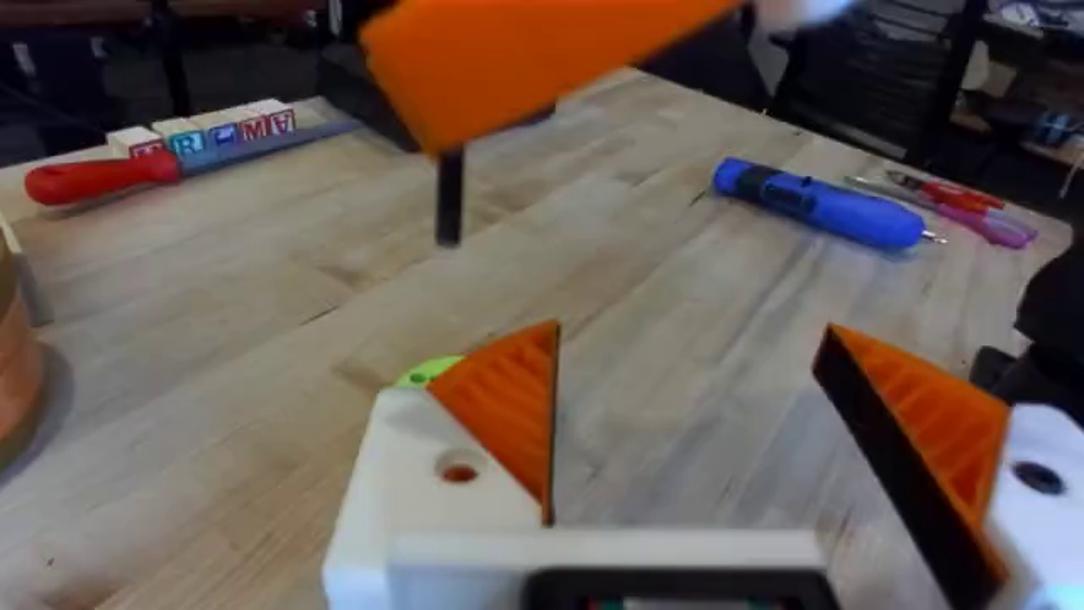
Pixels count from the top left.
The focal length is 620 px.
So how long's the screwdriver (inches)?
8.1 inches
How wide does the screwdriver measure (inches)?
1.7 inches
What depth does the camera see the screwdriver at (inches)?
24.1 inches
